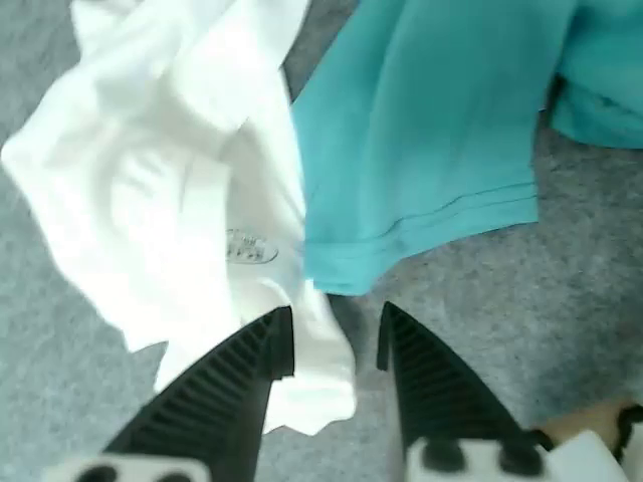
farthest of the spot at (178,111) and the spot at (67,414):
the spot at (67,414)
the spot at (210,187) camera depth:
19 cm
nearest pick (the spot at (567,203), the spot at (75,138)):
the spot at (75,138)
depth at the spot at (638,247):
22 cm
